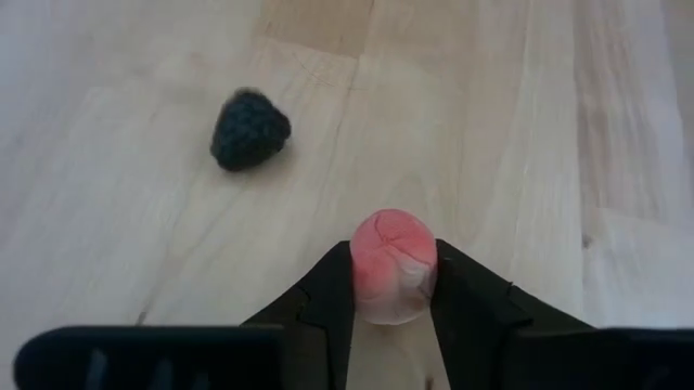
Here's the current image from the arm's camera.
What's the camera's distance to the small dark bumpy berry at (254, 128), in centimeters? 10.7cm
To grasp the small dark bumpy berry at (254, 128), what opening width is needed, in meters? 0.024m
